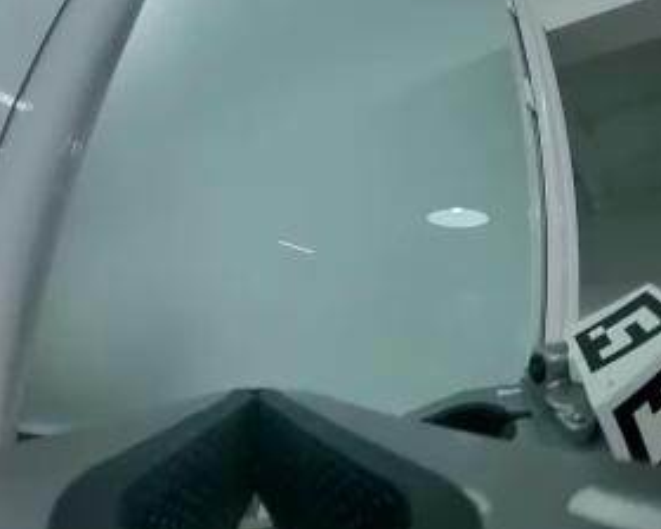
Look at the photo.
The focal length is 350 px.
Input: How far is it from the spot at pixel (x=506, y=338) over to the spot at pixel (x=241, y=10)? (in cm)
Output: 59.6 cm
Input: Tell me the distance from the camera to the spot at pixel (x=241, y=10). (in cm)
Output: 23.8 cm
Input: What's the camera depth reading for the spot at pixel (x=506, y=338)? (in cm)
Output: 58.2 cm
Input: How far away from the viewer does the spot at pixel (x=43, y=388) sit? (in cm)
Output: 15.3 cm
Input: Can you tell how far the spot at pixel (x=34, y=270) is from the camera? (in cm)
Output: 12.6 cm
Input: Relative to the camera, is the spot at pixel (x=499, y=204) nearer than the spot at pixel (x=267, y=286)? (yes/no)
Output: No
